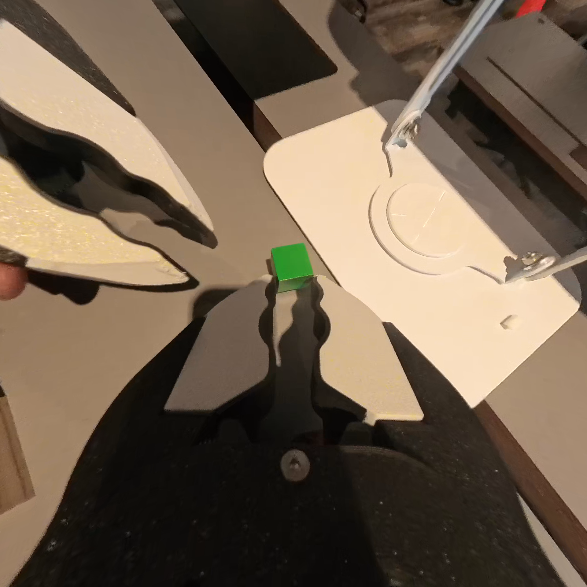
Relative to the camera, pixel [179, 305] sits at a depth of 5.9 in.
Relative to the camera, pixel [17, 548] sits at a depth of 4.3 in.
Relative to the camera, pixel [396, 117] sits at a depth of 8.6 in.
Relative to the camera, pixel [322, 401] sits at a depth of 2.8 in.
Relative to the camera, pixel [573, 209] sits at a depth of 39.7 in.
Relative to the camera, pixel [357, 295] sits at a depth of 6.4 in.
